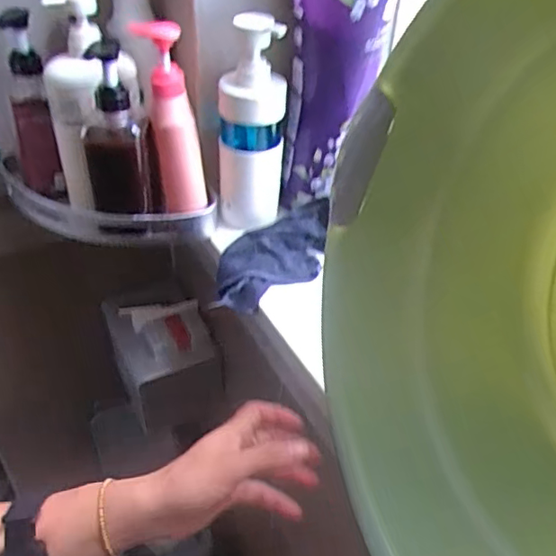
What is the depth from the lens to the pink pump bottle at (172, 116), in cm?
65.7
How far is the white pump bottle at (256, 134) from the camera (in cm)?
67.0
